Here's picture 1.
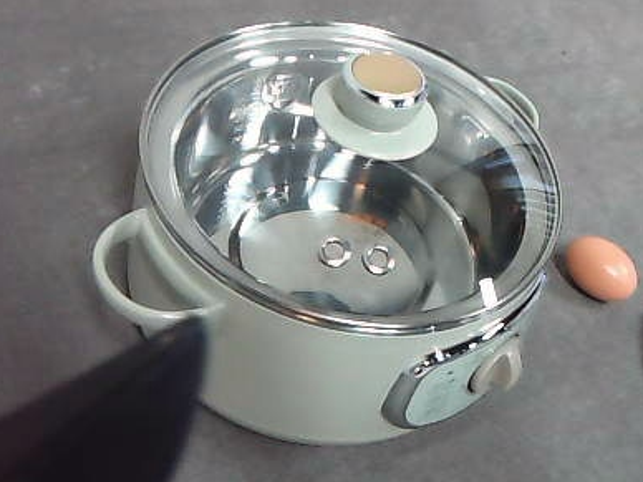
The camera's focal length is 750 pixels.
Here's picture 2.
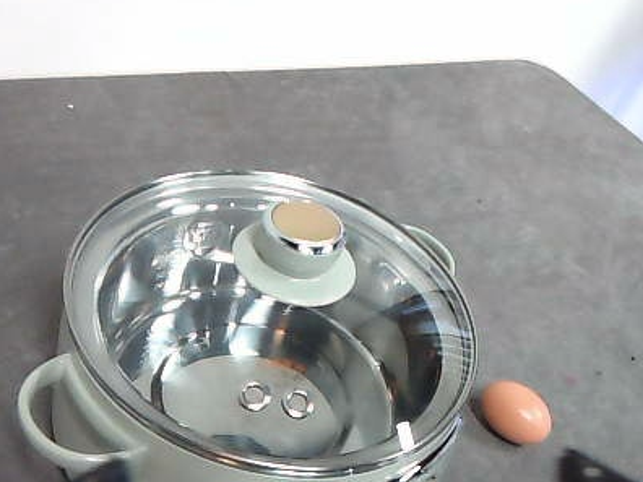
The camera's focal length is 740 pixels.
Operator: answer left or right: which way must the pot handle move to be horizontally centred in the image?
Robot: right
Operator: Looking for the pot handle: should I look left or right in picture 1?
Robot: left
